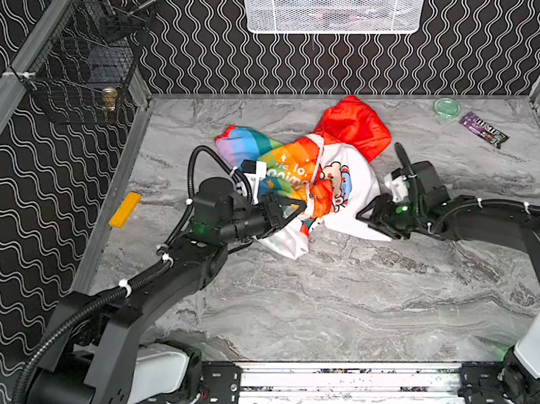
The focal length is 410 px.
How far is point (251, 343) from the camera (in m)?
0.810
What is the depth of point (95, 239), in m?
0.996
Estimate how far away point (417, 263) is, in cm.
91.0
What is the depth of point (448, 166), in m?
1.069
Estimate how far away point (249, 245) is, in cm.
76.1
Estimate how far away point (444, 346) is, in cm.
80.4
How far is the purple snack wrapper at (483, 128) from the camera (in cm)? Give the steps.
Edges: (462, 115), (504, 142)
Physical span ≈ 13.0 cm
Span in the image = sqrt((504 - 462)^2 + (142 - 115)^2) = 50 px
Depth = focal length * physical span / span in the image = 410 * 13.0 / 50 = 106.6 cm
